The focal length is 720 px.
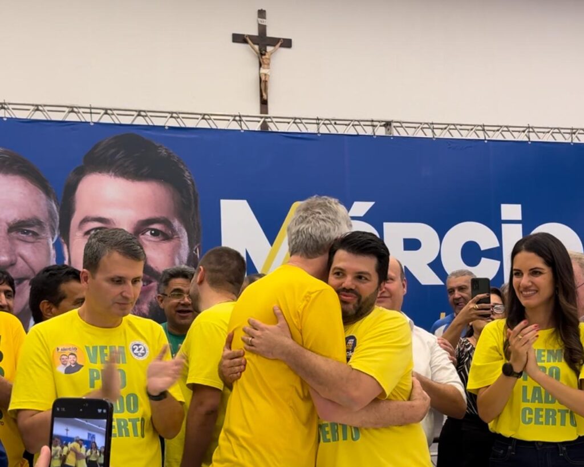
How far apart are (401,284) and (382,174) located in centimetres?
307

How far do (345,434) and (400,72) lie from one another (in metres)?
7.37

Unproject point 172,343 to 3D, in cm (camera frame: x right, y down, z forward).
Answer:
(-68, 63, 409)

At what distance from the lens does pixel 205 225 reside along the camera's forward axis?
225 inches

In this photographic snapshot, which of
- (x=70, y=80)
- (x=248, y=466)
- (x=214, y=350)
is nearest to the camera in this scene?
(x=248, y=466)

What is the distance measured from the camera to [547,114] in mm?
9336

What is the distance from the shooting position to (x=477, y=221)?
20.5 feet

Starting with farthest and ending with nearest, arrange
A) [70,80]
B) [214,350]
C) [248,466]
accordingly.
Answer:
[70,80]
[214,350]
[248,466]

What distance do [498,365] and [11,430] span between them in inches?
75.5

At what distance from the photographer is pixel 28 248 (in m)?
5.34

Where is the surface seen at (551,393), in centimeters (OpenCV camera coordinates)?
(91, 56, 252)

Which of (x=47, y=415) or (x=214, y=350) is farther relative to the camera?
(x=214, y=350)

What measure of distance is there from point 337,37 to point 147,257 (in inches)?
173

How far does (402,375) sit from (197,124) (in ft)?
13.5

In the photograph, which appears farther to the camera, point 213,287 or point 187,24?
point 187,24

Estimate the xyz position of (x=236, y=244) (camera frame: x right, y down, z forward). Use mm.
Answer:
(-443, 85, 5762)

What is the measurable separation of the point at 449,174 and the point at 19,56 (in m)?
4.71

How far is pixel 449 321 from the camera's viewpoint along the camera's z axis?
17.7ft

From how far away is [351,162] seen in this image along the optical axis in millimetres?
6035

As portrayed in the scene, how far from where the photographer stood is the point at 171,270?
445cm

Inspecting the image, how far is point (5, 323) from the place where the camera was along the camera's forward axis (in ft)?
9.52

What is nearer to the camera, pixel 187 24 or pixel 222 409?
pixel 222 409

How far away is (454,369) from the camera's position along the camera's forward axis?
2.91 metres
